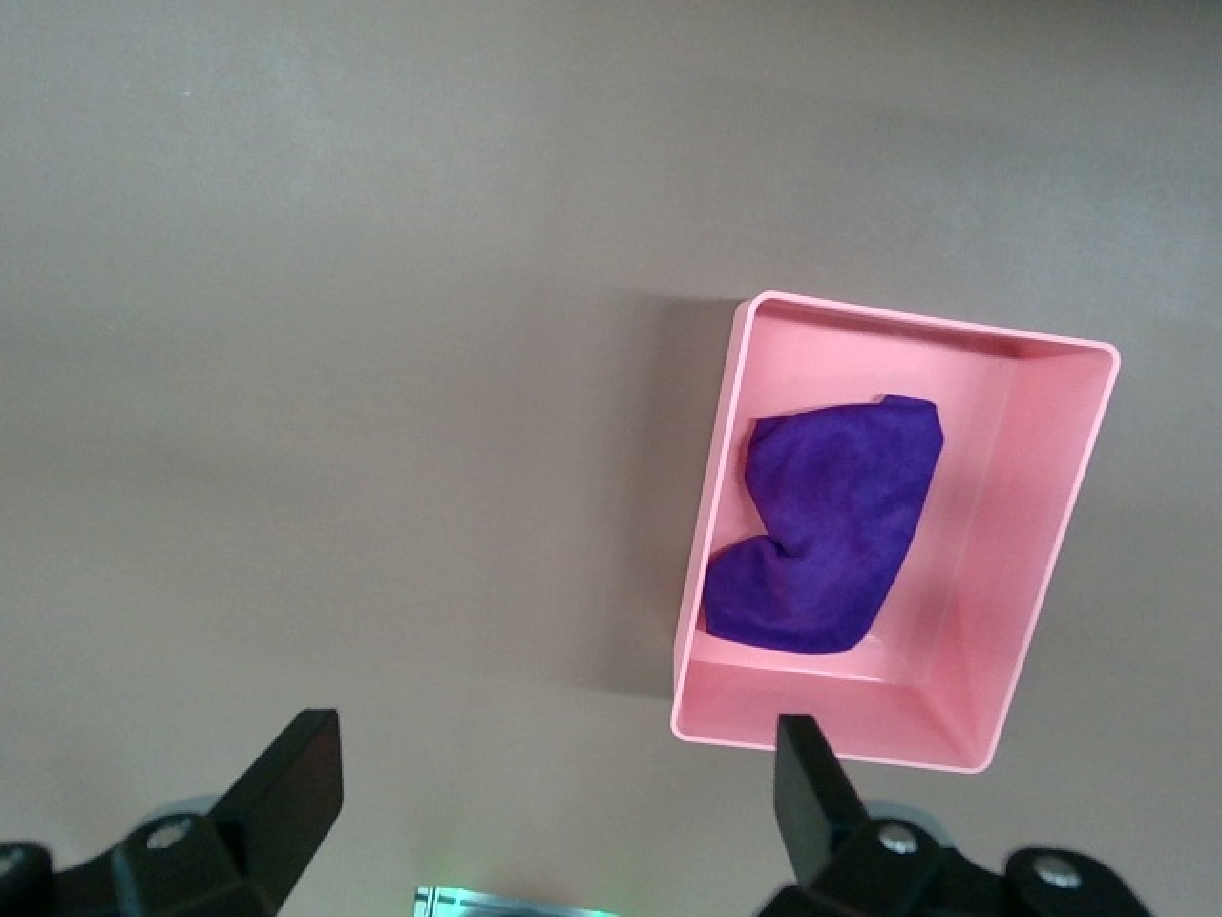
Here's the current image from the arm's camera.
Looking at the image, the pink bin at pixel (919, 696) is positioned relative to the cloth at pixel (837, 476) in this vertical direction: down.
For horizontal centring in the image, the pink bin at pixel (919, 696) has to move to the left.
